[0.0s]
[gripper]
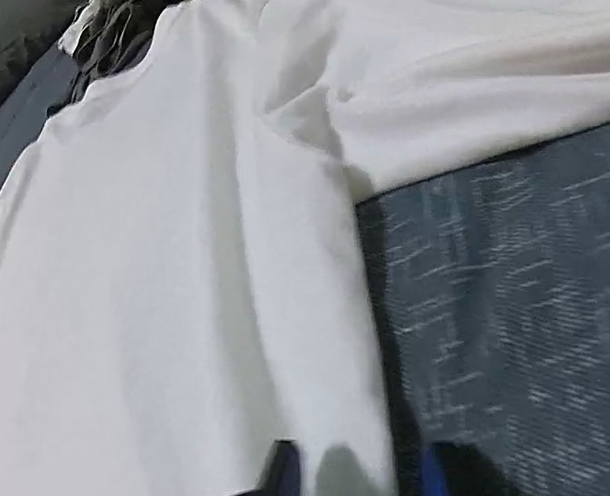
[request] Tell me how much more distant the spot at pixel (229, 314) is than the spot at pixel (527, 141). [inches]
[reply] 1.7in
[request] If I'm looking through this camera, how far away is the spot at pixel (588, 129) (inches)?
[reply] 4.2in
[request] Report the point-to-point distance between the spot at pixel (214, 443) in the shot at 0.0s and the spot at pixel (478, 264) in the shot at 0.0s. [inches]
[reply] 3.7in
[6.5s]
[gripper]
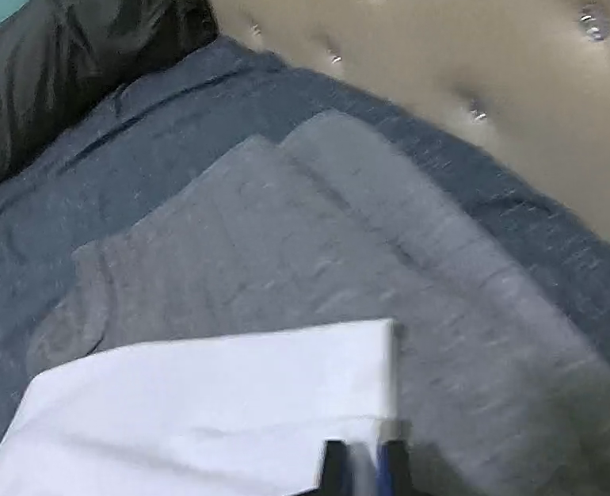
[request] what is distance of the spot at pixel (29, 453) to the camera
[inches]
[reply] 5.6in
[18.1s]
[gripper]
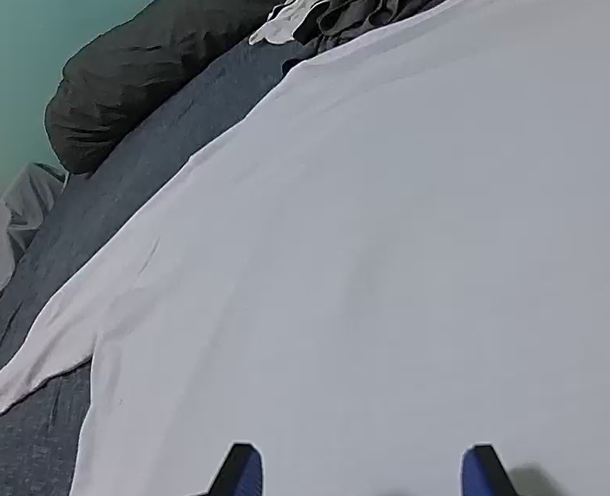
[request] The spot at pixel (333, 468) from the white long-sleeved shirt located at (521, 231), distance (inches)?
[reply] 3.9in
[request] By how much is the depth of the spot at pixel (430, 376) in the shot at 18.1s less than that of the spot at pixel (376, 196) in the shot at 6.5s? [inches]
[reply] 1.6in
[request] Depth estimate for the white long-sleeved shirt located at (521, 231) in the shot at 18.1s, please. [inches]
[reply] 6.0in
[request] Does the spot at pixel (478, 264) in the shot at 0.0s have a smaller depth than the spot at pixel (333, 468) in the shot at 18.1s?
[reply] yes
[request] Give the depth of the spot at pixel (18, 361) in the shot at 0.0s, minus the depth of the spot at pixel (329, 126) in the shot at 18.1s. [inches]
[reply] -1.9in
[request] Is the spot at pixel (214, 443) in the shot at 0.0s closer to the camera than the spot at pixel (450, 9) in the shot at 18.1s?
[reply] yes
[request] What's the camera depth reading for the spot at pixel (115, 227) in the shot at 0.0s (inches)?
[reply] 9.2in
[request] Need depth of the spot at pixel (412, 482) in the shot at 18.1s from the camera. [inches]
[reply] 4.8in
